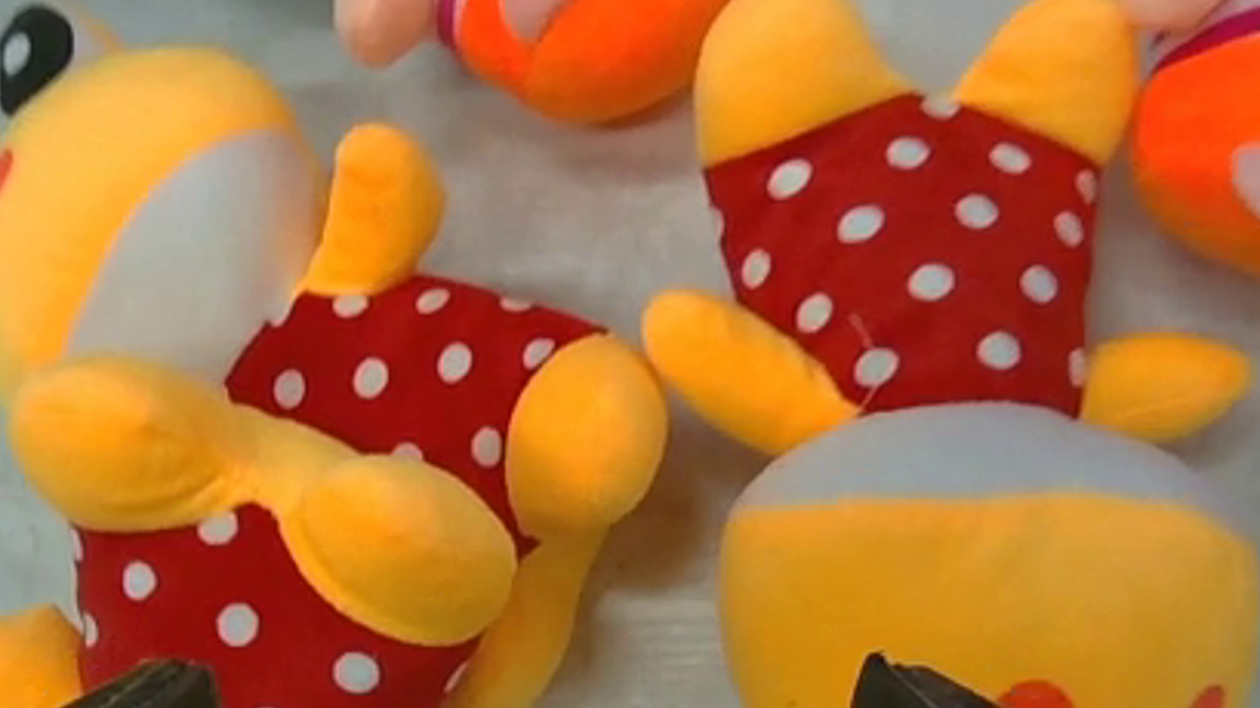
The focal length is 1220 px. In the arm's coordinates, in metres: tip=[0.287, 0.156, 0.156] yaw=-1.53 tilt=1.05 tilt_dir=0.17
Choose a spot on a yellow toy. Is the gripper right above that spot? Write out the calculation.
Yellow toy: at (968, 509)
Going straight down, the gripper lands at: (660, 702)
Error right in the image ≈ 0.065 m
Error up in the image ≈ 0.031 m
Image right, in the arm's axes = (cos(yaw), sin(yaw)) = (cos(-1.53), sin(-1.53)) = (0.041, -0.999)
Image up, in the arm's axes = (-sin(yaw), cos(yaw)) = (0.999, 0.041)
Move = error right × image right + error up × image up = 0.065 × (0.041, -0.999) + 0.031 × (0.999, 0.041) = (0.034, -0.064) m
Goal = tip + move = (0.287, 0.156) + (0.034, -0.064) = (0.321, 0.092) m
Length of the move = √(0.034² + (-0.064)²) = 0.072 m
Lined up (within 0.02 m)? 0.072 ≥ 0.02, so no
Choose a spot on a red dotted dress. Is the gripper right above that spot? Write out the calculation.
Red dotted dress: at (907, 238)
Going straight down, the gripper lands at: (660, 702)
Error right in the image ≈ 0.060 m
Error up in the image ≈ 0.092 m
Image right, in the arm's axes = (cos(yaw), sin(yaw)) = (cos(-1.53), sin(-1.53)) = (0.041, -0.999)
Image up, in the arm's axes = (-sin(yaw), cos(yaw)) = (0.999, 0.041)
Move = error right × image right + error up × image up = 0.060 × (0.041, -0.999) + 0.092 × (0.999, 0.041) = (0.094, -0.056) m
Goal = tip + move = (0.287, 0.156) + (0.094, -0.056) = (0.381, 0.100) m
Length of the move = √(0.094² + (-0.056)²) = 0.109 m
Lined up (within 0.02 m)? 0.109 ≥ 0.02, so no
